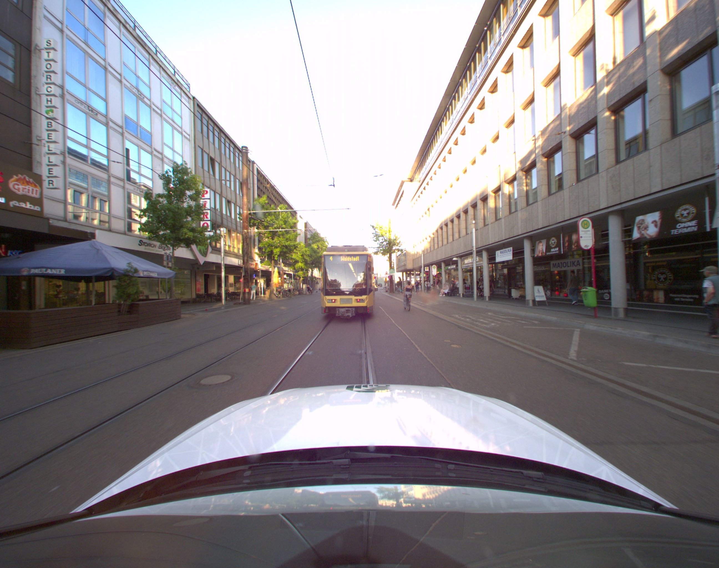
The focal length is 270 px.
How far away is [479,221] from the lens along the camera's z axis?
19992 millimetres

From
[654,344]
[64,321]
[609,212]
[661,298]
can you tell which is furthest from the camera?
[661,298]

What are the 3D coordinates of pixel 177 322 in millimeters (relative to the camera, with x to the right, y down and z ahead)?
(-8413, 1760, 12069)

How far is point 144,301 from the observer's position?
40.9 feet

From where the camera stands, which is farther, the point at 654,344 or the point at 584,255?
the point at 584,255

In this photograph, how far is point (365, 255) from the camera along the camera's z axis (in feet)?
38.0

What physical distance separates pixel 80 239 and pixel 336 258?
34.8ft

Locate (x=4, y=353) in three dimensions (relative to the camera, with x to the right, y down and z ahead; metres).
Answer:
(-8.80, 1.72, 6.57)

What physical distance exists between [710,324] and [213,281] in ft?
97.8

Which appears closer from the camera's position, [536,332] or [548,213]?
[536,332]

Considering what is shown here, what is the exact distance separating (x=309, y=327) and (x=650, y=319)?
11.5 meters

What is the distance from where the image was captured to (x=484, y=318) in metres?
11.5

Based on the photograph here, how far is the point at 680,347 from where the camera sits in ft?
19.1

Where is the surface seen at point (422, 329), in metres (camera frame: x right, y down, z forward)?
(1.94, 1.56, 9.03)

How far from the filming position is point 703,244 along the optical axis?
1219 centimetres

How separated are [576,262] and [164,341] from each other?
1987 centimetres

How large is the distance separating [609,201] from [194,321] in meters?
17.4

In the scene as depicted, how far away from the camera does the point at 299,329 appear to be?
9358 millimetres

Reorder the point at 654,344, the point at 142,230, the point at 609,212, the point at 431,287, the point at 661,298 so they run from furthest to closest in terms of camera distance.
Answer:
1. the point at 431,287
2. the point at 142,230
3. the point at 661,298
4. the point at 609,212
5. the point at 654,344

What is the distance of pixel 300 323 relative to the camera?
36.6 feet

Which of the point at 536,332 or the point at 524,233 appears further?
the point at 524,233

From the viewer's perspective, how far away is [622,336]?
23.2 feet

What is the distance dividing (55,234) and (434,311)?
16.9m
